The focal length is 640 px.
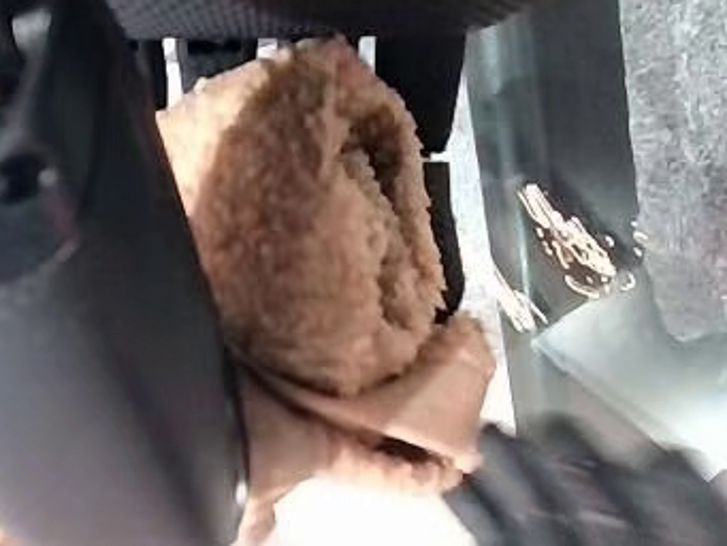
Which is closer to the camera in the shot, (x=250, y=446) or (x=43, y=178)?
(x=43, y=178)

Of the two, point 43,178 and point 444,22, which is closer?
point 43,178

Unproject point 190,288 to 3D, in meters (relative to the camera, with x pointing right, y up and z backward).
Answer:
(-0.021, -0.002, -0.077)

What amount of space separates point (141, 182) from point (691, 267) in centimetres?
32.6

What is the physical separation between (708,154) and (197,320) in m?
0.284

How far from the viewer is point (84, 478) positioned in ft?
0.257

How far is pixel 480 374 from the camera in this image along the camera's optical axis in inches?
4.78

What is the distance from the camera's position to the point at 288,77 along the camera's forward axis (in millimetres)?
96

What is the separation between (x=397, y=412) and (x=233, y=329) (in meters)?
0.031

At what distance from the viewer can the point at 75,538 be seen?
88 mm

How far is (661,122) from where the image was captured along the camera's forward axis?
1.020ft

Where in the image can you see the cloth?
[322, 252]

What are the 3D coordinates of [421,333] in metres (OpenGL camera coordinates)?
(0.009, -0.010, -0.114)

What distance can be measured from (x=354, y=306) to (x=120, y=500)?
1.71 inches

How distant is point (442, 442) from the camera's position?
0.372 feet

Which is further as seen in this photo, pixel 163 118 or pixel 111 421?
pixel 163 118

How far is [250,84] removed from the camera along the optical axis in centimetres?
9.7

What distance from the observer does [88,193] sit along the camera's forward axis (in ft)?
0.186
